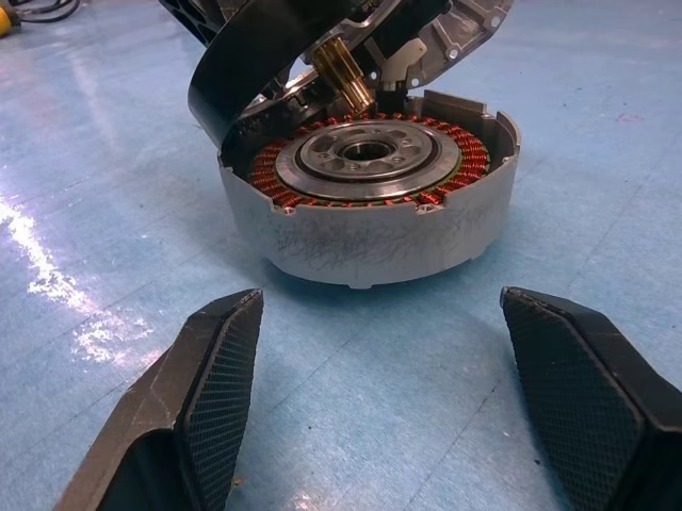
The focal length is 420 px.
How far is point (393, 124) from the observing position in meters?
0.147

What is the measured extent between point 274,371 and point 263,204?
4.4 cm

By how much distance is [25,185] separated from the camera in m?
0.216

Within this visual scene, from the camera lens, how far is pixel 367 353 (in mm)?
114

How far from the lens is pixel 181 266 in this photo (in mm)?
150

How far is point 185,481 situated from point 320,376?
5.1 cm

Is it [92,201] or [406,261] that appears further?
[92,201]

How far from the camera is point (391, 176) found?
0.398 feet

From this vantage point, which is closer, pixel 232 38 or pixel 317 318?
pixel 232 38

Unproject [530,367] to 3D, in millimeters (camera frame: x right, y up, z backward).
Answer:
(41, -24, -89)

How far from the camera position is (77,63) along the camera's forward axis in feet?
1.367

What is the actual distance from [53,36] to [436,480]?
68.6 cm

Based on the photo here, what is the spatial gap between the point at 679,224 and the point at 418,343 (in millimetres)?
106

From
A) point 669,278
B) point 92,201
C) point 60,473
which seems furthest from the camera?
point 92,201

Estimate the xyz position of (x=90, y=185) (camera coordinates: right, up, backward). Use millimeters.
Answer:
(-124, 36, -209)

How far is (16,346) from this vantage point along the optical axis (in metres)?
0.126

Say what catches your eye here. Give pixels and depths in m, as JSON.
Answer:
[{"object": "housing", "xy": [368, 212], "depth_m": 0.099}]

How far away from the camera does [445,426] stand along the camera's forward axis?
9.6cm
